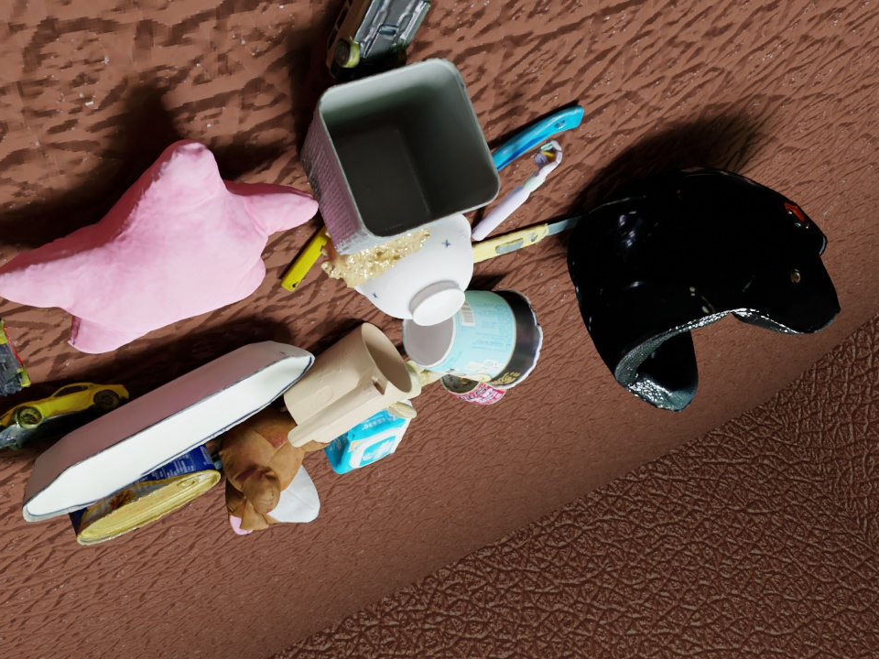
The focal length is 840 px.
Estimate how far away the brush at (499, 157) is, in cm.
66.2
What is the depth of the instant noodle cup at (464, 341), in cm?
87.9
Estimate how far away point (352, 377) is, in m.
0.785
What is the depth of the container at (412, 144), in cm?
52.9
